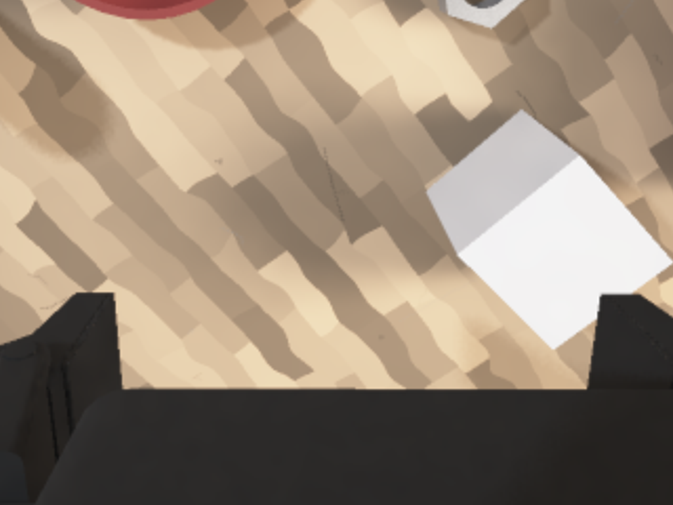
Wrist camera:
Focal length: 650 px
Camera distance of the surface at (202, 379)? [mm] 276mm.
Give an estimate of the distance between the block located at (543, 228) and the surface at (488, 234). [mm] 16mm.
What is the distance between the surface at (11, 285) and the surface at (329, 339), measured point to point? [mm] 128mm.
Checking: how far is the block located at (543, 228) from my camera right now? [mm] 195mm.
Guess how far the surface at (631, 261) is from the lens. [mm] 202mm.
